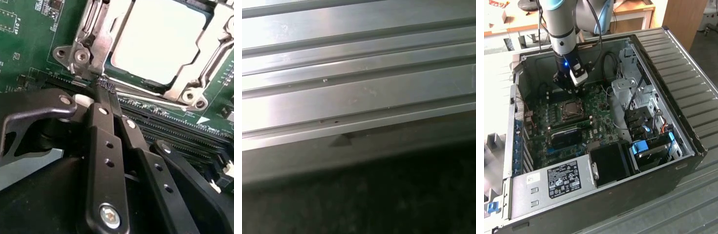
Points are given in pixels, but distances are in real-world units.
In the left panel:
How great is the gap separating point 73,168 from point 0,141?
26 millimetres

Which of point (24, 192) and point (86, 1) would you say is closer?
point (24, 192)

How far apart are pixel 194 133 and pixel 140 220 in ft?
0.362

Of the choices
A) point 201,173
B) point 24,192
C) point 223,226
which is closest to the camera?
point 24,192

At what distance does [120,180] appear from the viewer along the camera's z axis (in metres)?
0.081

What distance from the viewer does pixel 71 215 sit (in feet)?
0.225

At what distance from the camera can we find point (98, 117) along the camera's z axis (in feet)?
0.377

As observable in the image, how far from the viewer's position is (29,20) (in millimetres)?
137

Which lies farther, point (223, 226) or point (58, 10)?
point (58, 10)

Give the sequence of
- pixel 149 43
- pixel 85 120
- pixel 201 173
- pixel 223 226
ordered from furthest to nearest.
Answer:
pixel 201 173, pixel 149 43, pixel 85 120, pixel 223 226

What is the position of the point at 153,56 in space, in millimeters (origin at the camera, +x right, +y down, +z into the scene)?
(20, -34, 143)

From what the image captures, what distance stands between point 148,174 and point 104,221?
0.106 ft

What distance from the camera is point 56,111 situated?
0.103 meters

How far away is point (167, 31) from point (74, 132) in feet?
0.240

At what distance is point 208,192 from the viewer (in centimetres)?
10.6

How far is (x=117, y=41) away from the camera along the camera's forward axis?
0.139m

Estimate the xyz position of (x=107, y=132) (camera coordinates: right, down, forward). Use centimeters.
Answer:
(-0.4, 0.6, 10.9)

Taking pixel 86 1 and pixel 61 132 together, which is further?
pixel 86 1

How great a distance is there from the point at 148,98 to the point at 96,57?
0.044m

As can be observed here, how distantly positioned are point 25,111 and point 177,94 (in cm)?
9.8

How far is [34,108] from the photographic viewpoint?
0.313ft

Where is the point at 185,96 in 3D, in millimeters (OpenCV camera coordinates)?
(41, -13, 160)

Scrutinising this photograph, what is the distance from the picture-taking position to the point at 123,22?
133 millimetres
